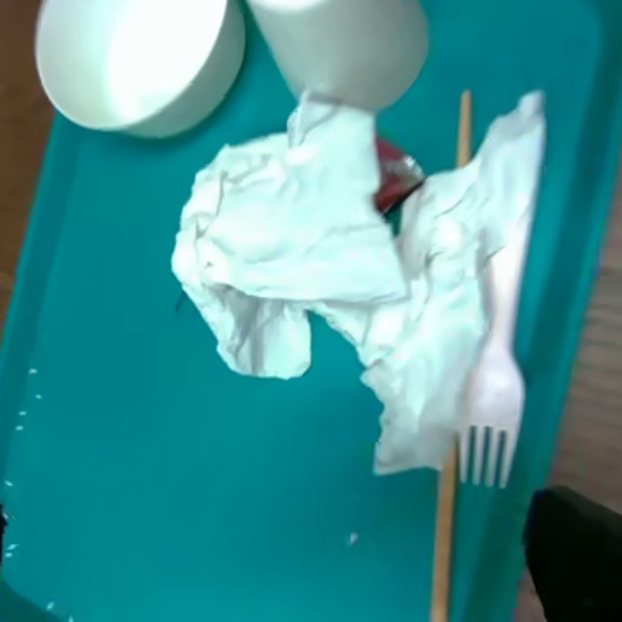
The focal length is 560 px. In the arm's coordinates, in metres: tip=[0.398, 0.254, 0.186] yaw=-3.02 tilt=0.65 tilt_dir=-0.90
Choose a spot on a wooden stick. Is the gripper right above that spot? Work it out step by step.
Wooden stick: pixel (446, 493)
Where the gripper would land: (401, 428)
Offset right in the image ≈ 0.018 m
Offset up in the image ≈ -0.029 m
Image right, in the arm's axes = (cos(yaw), sin(yaw)) = (cos(-3.02), sin(-3.02)) = (-0.993, -0.121)
Image up, in the arm's axes = (-sin(yaw), cos(yaw)) = (0.121, -0.993)
Move = offset right × image right + offset up × image up = 0.018 × (-0.993, -0.121) + (-0.029) × (0.121, -0.993) = (-0.021, 0.027) m
New position = tip + move = (0.398, 0.254) + (-0.021, 0.027) = (0.377, 0.281) m
Length of the move = √((-0.021)² + 0.027²) = 0.034 m
Lined up (within 0.02 m)? 0.034 ≥ 0.02, so no
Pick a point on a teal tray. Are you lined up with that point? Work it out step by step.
Teal tray: pixel (192, 491)
Where the gripper would land: (401, 428)
Offset right in the image ≈ -0.112 m
Offset up in the image ≈ -0.040 m
Image right, in the arm's axes = (cos(yaw), sin(yaw)) = (cos(-3.02), sin(-3.02)) = (-0.993, -0.121)
Image up, in the arm's axes = (-sin(yaw), cos(yaw)) = (0.121, -0.993)
Move = offset right × image right + offset up × image up = -0.112 × (-0.993, -0.121) + (-0.040) × (0.121, -0.993) = (0.106, 0.053) m
New position = tip + move = (0.398, 0.254) + (0.106, 0.053) = (0.504, 0.307) m
Length of the move = √(0.106² + 0.053²) = 0.119 m
Lined up (within 0.02 m)? 0.119 ≥ 0.02, so no
